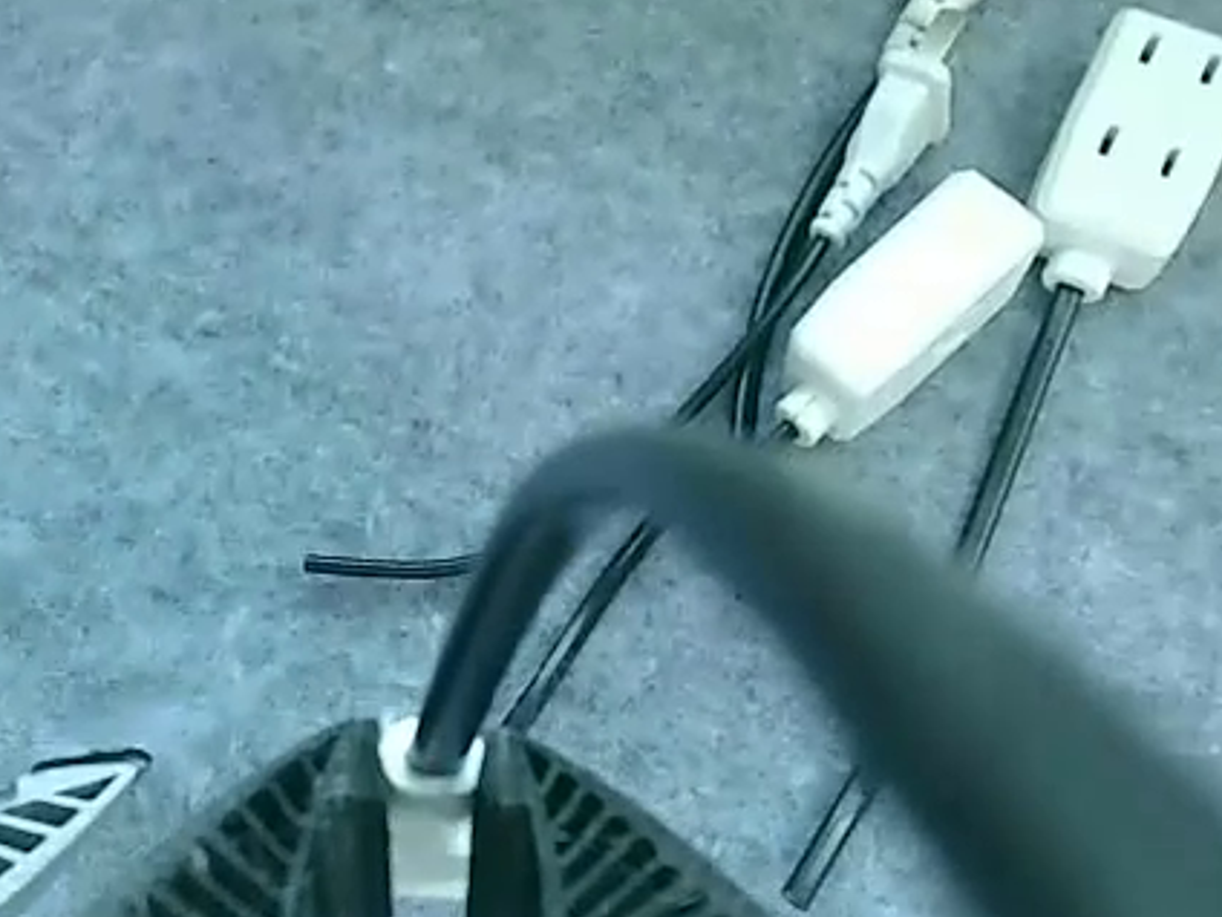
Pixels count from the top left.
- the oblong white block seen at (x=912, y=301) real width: 2.5 cm
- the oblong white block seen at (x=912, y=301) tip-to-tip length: 5.8 cm
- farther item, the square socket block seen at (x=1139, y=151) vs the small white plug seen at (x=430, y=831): the square socket block
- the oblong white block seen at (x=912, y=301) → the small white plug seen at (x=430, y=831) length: 15.2 cm
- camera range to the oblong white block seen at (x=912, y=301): 23.4 cm
